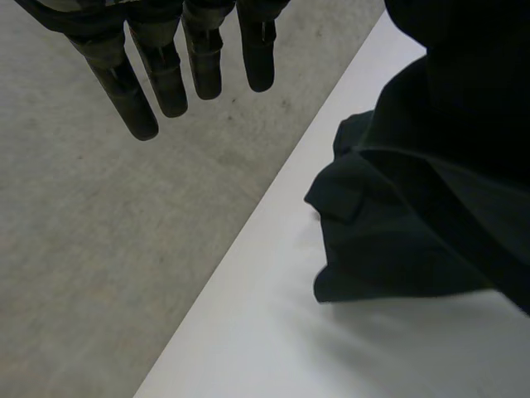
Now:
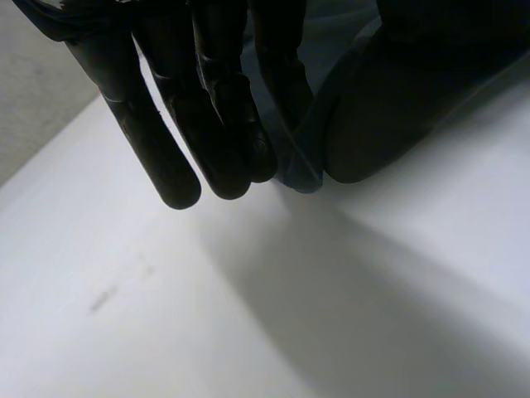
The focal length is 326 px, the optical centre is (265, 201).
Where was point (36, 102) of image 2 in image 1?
[66, 235]
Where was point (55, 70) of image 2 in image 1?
[80, 196]
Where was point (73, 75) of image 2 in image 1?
[99, 196]
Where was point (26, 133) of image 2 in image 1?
[59, 272]
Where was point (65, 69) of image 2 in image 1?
[91, 192]
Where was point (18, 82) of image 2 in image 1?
[45, 219]
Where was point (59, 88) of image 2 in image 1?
[87, 214]
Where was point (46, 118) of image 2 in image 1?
[78, 250]
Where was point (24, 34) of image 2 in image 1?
[46, 169]
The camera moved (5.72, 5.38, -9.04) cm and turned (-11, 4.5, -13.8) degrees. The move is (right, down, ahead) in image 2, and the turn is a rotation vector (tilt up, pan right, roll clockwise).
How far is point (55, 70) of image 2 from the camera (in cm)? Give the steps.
In image 1: (80, 196)
Lens distortion: small
With the camera's turn undone = (80, 196) rotated by (11, -4.5, 13.8) degrees = (52, 79)
Shift in y = 79 - 70 = 9 px, too small to triangulate
Estimated depth: about 60.0 cm
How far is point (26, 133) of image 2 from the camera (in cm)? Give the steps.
In image 1: (59, 272)
Lens distortion: small
With the camera's turn undone = (59, 272) rotated by (11, -4.5, 13.8) degrees = (19, 155)
Shift in y = 155 - 133 = 22 px
Pixels from centre = 155 - 201 = -46 px
Depth = (focal length * move down - pixels from centre * move ahead) / shift = (326 * 5.38 - (-46) * (-9.04)) / 22 = (1753.88 - 415.84) / 22 = 1338.04 / 22 = 60.8 cm
